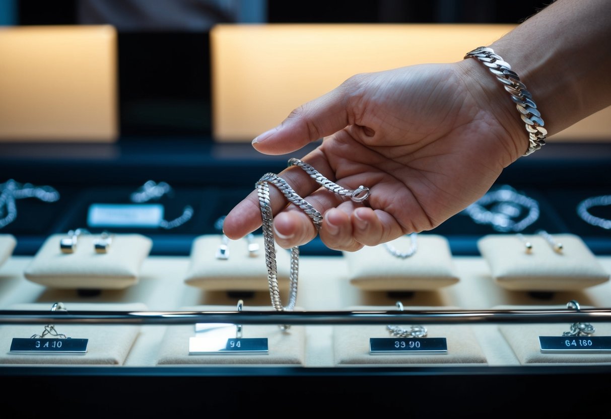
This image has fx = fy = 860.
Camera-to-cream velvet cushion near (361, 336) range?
~52.7 cm
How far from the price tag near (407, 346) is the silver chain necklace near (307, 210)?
~10.5 cm
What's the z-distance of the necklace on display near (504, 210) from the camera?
~80.9 cm
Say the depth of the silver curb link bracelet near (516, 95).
~51.5 cm
